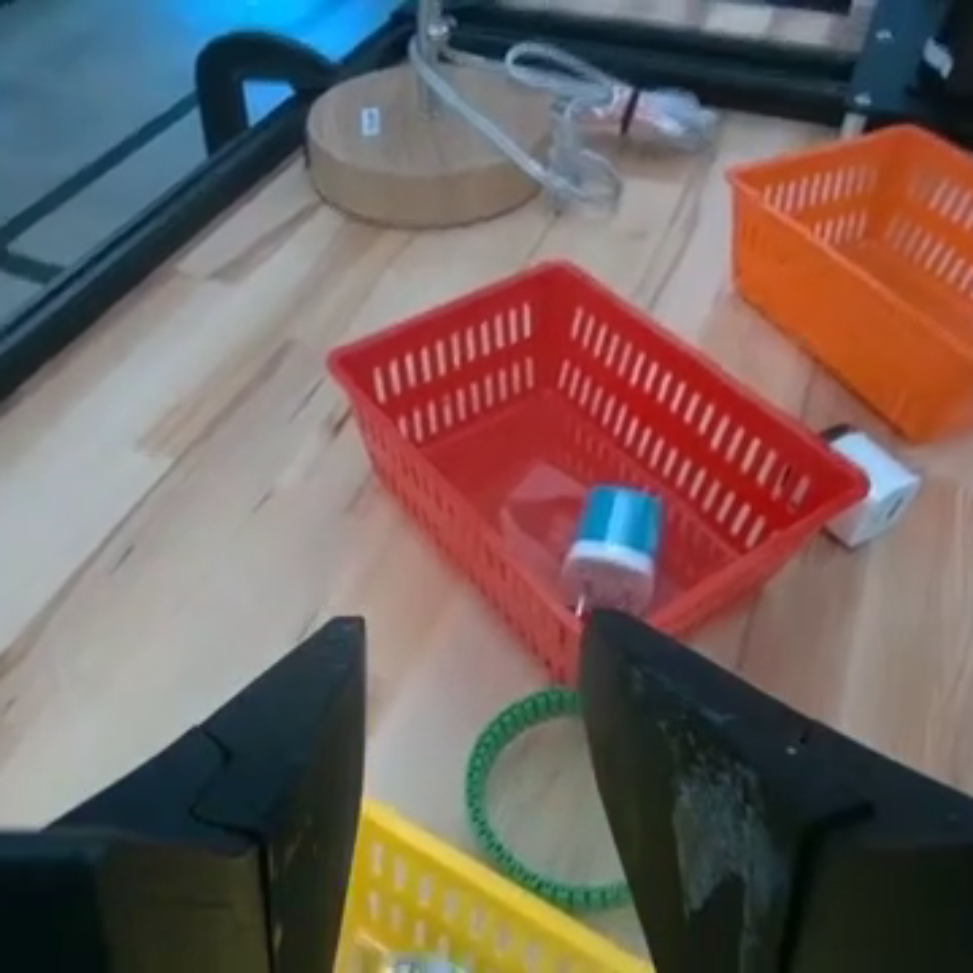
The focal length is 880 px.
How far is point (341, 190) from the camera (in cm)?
48.4
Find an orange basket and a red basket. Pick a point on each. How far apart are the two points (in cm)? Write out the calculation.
Orange basket: pixel (925, 231), depth: about 42.0 cm
Red basket: pixel (598, 444), depth: about 35.7 cm
Difference across the image: about 20.4 cm
Depth difference = 42.0 - 35.7 = 6.3 cm
Distance = sqrt(difference across the image^2 + depth difference^2) = sqrt(20.4^2 + 6.3^2) = 21.4 cm
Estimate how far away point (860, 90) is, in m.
0.518
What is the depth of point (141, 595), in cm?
31.8
